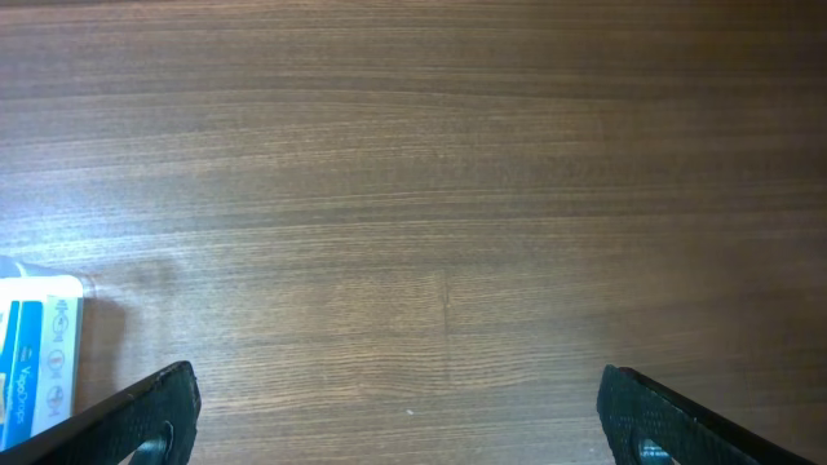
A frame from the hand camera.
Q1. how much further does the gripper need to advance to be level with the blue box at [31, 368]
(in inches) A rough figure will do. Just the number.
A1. 6

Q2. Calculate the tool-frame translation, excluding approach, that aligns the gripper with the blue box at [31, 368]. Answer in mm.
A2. 266 to the left, 137 down

